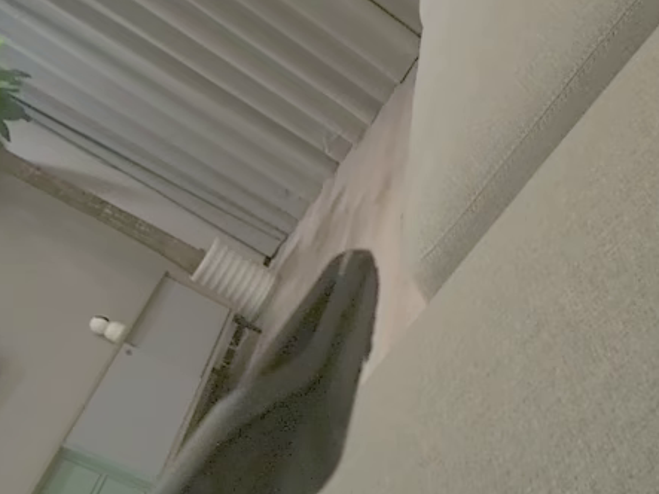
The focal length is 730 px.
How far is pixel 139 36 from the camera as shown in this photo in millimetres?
4093

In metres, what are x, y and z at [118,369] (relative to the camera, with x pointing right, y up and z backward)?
(-0.741, -0.442, -2.951)

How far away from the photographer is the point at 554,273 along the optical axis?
0.335 m

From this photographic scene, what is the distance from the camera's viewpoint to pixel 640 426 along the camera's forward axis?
0.749ft

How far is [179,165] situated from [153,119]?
0.291 m

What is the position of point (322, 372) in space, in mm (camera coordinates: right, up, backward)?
(-1, -15, -90)

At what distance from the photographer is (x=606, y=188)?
1.090ft

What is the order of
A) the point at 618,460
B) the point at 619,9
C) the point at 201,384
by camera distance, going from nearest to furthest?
the point at 618,460
the point at 619,9
the point at 201,384

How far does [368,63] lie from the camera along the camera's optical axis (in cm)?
399.8

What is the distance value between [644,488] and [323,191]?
410.2 centimetres

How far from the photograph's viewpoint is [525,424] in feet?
0.951

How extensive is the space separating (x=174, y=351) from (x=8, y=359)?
614 millimetres

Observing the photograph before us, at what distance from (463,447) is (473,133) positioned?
17.71 inches

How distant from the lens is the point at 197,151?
4.388 metres

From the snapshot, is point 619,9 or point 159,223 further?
point 159,223

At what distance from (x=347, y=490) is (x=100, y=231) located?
3727mm

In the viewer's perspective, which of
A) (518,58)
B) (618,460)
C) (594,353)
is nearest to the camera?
(618,460)

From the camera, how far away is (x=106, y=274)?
3803mm

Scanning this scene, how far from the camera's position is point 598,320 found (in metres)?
0.277

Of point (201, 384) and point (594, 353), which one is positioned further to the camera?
point (201, 384)

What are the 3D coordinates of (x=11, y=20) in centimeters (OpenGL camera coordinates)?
(-157.9, 116.2, -414.1)

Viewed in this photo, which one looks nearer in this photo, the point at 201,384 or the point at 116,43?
the point at 201,384

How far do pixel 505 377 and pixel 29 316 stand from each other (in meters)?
3.336
